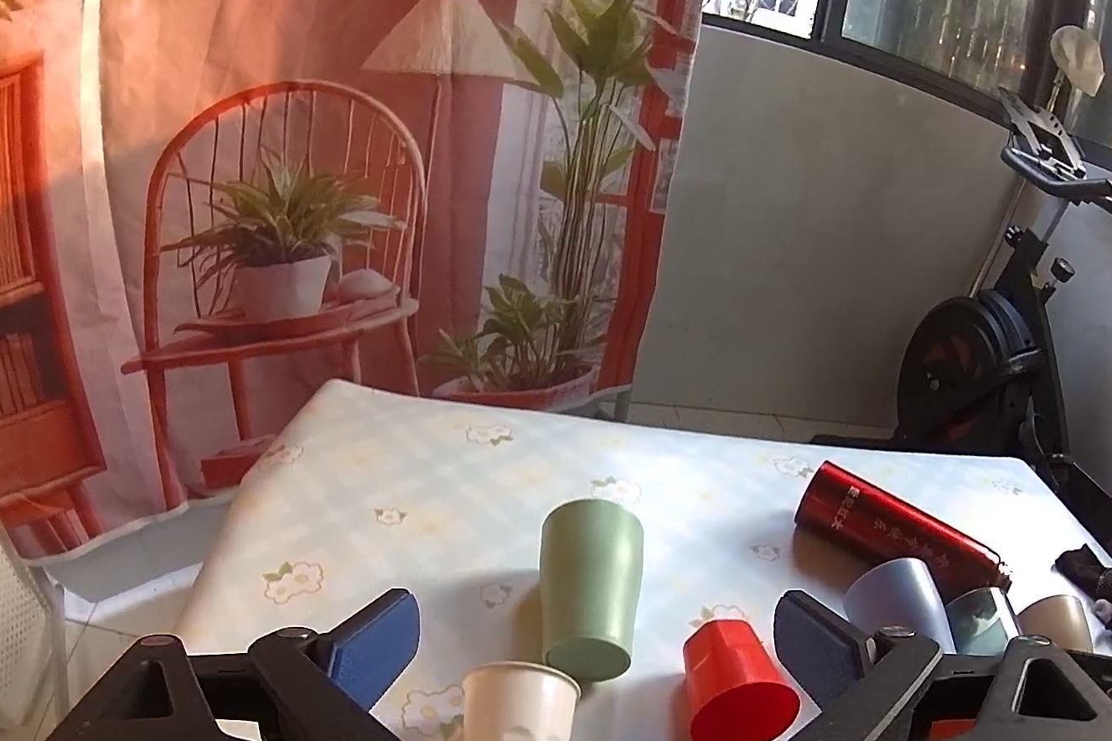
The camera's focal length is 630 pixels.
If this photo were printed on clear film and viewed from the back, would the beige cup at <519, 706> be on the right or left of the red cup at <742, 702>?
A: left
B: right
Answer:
B: right
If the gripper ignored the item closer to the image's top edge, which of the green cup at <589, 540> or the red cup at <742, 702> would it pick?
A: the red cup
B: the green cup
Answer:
A: the red cup
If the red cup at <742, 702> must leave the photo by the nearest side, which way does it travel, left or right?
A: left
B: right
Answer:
B: right
